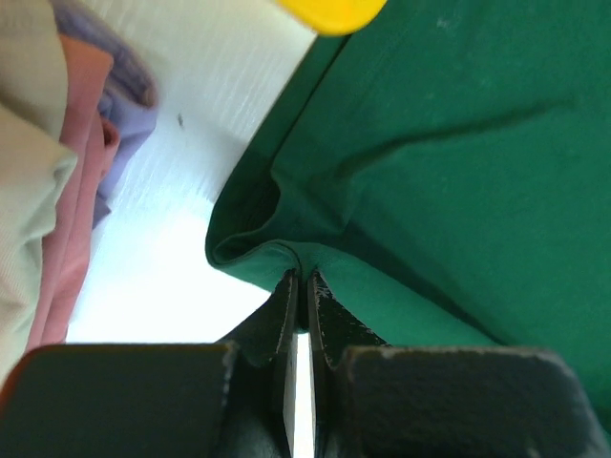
The camera depth at the cloth seen at 449,143 is 219 mm.
As the crow flies, the cloth seen at 449,143 to the spot at pixel 147,22 is 170 mm.
In camera coordinates, the spot at pixel 403,89 has a depth of 201 mm.
The depth of the spot at pixel 197,288 is 229 mm.
Between the spot at pixel 420,147 and the spot at pixel 286,345, the one that comes first in depth is the spot at pixel 286,345.
From the lens, the spot at pixel 94,338 is about 231 mm away.
Looking through the camera, the spot at pixel 266,73 is about 181 mm away.
